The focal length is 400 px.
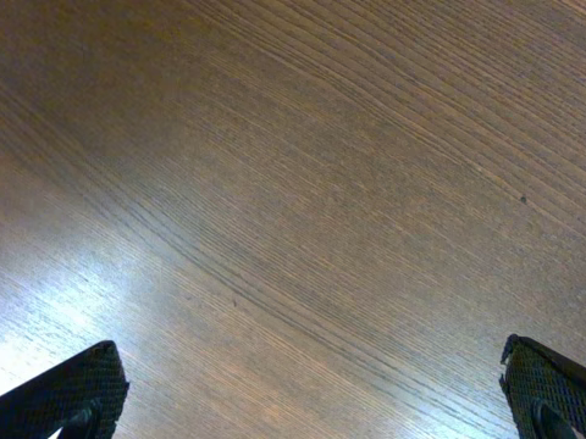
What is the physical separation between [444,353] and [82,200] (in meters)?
0.301

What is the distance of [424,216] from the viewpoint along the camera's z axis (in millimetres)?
259

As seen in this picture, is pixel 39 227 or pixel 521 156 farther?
pixel 39 227

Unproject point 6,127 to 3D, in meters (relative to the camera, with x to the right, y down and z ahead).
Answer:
(-0.228, -0.073, 0.329)

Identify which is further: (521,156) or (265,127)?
(265,127)

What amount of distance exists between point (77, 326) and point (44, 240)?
0.257ft

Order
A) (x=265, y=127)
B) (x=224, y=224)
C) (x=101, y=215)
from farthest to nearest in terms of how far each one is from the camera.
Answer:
(x=101, y=215), (x=224, y=224), (x=265, y=127)

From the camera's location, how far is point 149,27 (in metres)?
0.281

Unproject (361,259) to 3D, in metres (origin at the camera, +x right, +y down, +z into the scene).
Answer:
(0.049, 0.028, 0.276)

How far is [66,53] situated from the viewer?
0.302 metres

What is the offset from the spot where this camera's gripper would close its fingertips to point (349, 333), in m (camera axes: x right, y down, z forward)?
(0.037, 0.050, 0.195)

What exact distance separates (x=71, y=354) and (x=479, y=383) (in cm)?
34.1

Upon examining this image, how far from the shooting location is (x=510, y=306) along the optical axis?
25.6 centimetres

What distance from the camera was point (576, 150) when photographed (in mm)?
228

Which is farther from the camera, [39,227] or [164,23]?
[39,227]

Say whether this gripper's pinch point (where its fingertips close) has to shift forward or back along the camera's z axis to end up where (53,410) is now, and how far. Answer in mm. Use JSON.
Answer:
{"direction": "back", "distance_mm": 22}

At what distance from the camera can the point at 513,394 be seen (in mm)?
88

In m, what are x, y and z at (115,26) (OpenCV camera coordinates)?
(-0.125, -0.137, 0.287)

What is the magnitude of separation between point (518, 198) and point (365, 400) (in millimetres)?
184

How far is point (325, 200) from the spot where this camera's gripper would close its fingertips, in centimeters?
18.6

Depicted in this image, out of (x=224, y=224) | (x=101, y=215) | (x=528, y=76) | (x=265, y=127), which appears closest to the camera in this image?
(x=528, y=76)

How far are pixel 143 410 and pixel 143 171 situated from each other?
0.696ft

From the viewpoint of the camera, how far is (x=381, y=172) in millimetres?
260

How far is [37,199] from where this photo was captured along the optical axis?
336mm

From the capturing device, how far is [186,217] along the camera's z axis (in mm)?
305

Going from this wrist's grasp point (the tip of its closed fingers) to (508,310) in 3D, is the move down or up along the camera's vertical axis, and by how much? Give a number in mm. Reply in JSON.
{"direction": "down", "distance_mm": 27}

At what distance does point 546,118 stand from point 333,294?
0.179m
